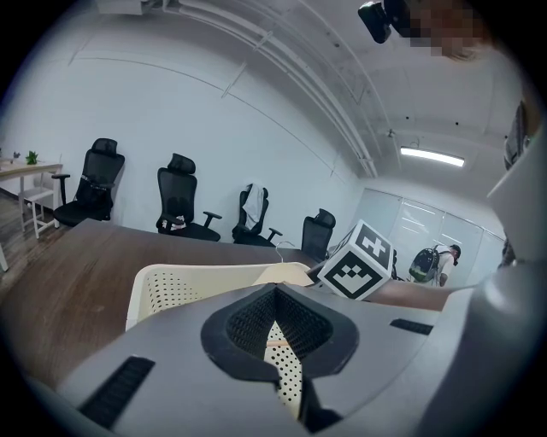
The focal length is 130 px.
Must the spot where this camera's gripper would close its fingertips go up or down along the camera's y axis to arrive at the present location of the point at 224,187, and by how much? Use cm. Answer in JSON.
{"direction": "up", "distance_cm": 48.9}

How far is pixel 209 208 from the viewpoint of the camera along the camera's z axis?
5.282ft

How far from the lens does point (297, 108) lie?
173.4 cm

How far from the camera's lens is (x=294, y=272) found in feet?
0.858

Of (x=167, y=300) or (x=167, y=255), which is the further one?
(x=167, y=255)

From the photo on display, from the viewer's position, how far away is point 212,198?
5.213ft

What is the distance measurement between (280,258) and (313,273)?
0.448m

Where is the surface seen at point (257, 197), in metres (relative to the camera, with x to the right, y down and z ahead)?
(-0.215, -0.315, 1.771)

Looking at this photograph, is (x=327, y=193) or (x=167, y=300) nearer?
(x=167, y=300)

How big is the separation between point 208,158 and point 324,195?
225.5cm

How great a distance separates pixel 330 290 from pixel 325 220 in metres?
1.299

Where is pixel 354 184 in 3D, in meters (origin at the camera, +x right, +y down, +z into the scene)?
(2.268, -0.993, 3.199)

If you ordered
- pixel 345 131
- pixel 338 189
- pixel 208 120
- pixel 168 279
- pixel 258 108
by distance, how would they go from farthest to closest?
pixel 338 189
pixel 345 131
pixel 258 108
pixel 208 120
pixel 168 279

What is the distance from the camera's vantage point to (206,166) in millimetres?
1434

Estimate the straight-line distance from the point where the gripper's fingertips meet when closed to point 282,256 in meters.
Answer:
0.629

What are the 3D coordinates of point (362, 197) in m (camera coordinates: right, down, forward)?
(2.469, -0.624, 3.114)

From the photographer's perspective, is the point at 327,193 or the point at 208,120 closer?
the point at 208,120

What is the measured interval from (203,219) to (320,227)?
1469mm

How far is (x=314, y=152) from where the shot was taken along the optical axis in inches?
86.08

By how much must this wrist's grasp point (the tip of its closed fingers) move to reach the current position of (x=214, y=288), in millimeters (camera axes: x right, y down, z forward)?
(-117, 75, 101)

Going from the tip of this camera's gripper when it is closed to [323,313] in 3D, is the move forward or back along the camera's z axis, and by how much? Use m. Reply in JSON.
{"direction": "back", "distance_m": 0.040}

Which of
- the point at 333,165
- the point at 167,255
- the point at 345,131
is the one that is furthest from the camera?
the point at 333,165

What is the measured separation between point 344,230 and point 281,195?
2.497 metres

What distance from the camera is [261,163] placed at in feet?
5.791

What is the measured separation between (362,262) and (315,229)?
1276 millimetres

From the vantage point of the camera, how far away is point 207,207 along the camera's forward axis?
1.589 meters

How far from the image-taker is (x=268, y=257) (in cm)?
64.5
